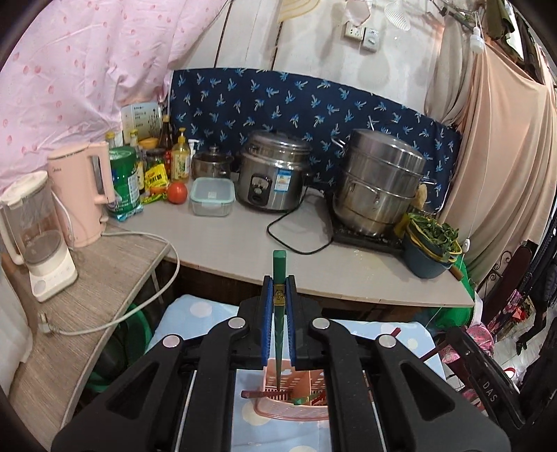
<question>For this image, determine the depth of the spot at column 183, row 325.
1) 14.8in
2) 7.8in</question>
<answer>1)</answer>
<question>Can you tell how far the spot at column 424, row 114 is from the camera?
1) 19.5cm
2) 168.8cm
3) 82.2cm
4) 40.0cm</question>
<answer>3)</answer>
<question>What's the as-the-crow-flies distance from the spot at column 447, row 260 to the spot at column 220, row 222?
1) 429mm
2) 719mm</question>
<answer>2)</answer>
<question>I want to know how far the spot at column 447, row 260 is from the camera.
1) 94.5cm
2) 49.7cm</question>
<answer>2)</answer>
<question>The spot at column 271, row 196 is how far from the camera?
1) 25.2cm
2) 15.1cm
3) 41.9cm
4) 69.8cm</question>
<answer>4)</answer>
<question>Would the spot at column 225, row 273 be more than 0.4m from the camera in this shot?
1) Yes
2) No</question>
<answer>1)</answer>
